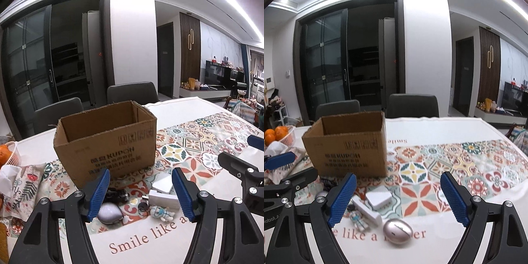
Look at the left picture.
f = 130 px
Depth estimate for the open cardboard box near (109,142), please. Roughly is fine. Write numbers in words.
two hundred forty-seven millimetres
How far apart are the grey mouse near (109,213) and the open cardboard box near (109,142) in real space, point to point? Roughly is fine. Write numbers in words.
one hundred forty-seven millimetres
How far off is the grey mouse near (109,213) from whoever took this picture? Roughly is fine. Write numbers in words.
two hundred twelve millimetres
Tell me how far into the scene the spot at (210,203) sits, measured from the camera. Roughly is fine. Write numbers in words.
fifty-eight millimetres
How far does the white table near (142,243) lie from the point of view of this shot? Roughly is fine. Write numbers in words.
one hundred sixty-nine millimetres
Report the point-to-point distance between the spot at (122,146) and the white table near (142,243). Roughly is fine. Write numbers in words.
two hundred eleven millimetres
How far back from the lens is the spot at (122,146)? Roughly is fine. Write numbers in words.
two hundred sixty-three millimetres
